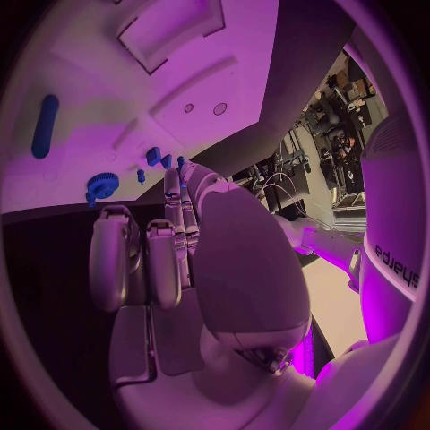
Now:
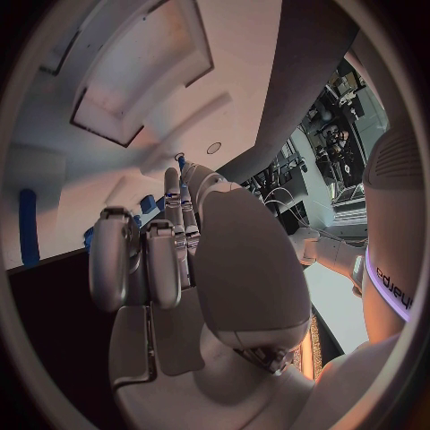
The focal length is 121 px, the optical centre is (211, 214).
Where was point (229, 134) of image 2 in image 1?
[235, 99]
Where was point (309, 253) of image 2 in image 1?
[307, 243]
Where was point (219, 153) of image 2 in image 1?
[224, 117]
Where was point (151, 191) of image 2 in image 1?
[159, 143]
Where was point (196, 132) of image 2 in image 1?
[206, 85]
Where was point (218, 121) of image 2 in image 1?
[226, 80]
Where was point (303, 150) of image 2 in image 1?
[307, 150]
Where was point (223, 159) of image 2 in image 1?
[228, 128]
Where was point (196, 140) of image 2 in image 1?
[205, 94]
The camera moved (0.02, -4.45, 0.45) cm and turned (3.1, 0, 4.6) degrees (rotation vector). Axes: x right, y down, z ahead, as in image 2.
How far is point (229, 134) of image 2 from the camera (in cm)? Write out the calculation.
Same point in image 1: (235, 99)
Lens distortion: too large to triangulate
Estimated depth ≈ 14.9 cm
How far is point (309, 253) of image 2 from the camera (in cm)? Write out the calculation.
Same point in image 1: (307, 243)
Lens distortion: too large to triangulate
Estimated depth ≈ 36.7 cm
